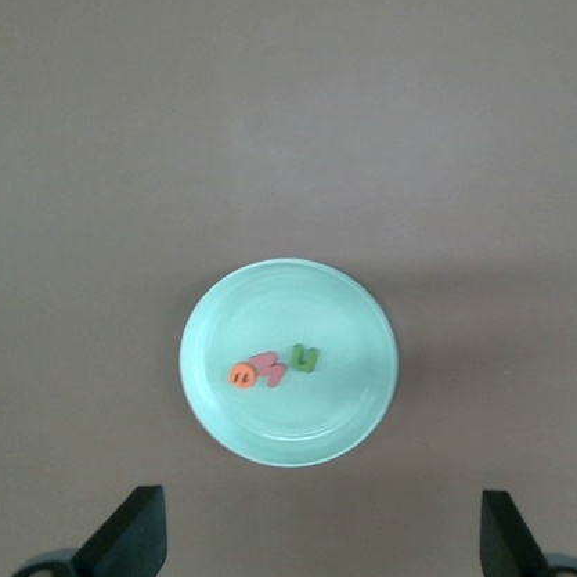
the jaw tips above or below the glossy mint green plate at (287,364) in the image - Below.
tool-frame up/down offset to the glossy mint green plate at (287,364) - Down 0.04 m.
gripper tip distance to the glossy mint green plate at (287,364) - 0.35 m.
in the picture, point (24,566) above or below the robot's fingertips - Below.
